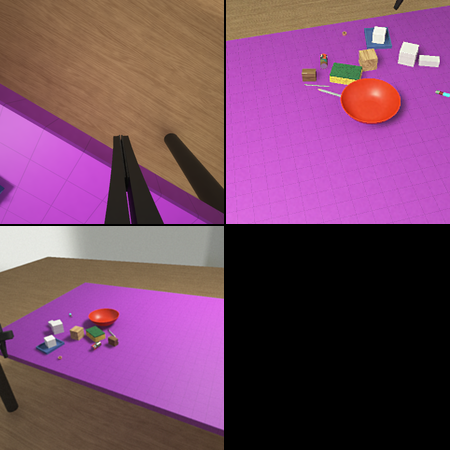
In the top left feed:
Input: Please determine whether pixel (86, 127) is closer to the camera than pixel (3, 153).
Output: no
Input: What's the depth to pixel (92, 135)?
Output: 941 millimetres
Input: From this vantage point, how far off is pixel (48, 12)?
Output: 755 millimetres
Input: Pixel (146, 116) is how far from the camera?
Output: 869 millimetres
Input: Where along the depth axis is pixel (105, 76), counting from the camera?
Output: 824 millimetres
Input: How far is pixel (111, 71) from where the picture was taken?
Output: 814 millimetres
